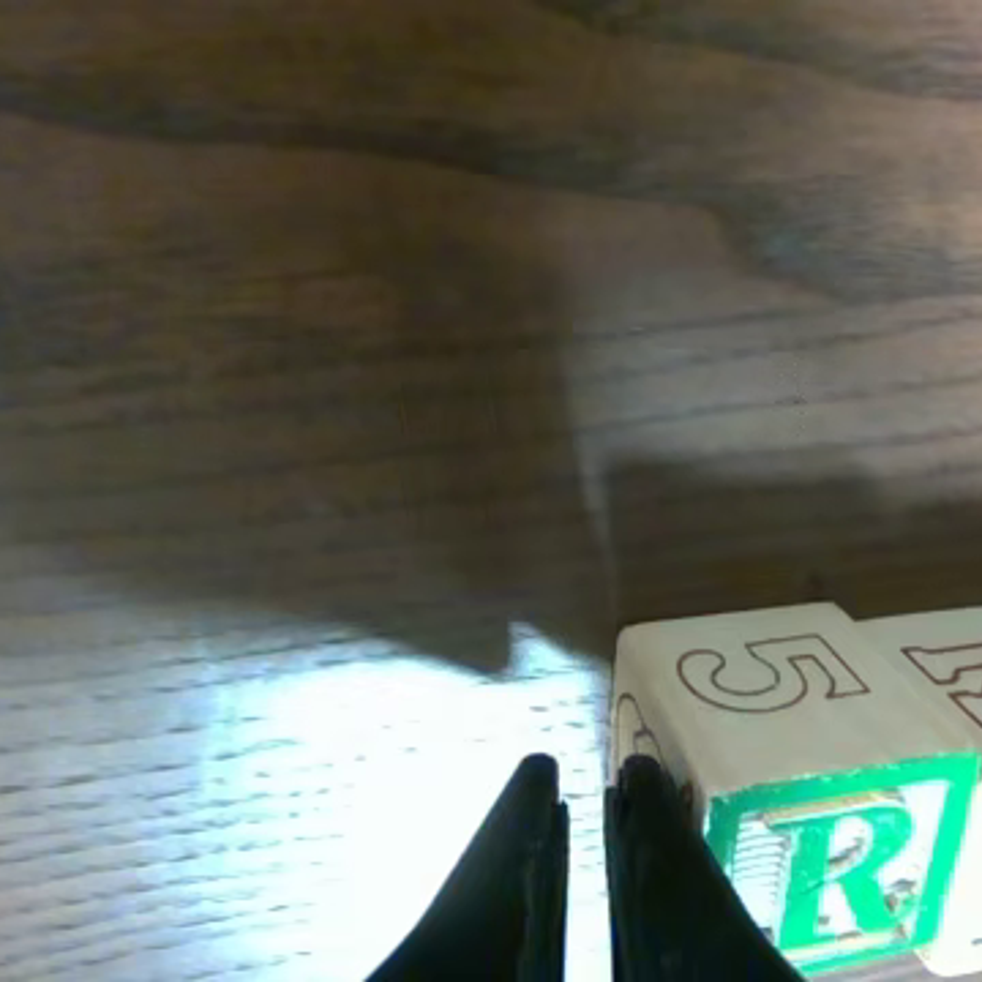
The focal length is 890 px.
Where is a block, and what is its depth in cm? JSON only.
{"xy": [825, 773], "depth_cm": 8.5}
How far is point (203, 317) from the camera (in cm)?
8.3
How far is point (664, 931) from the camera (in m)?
0.063
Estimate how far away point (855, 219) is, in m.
0.095
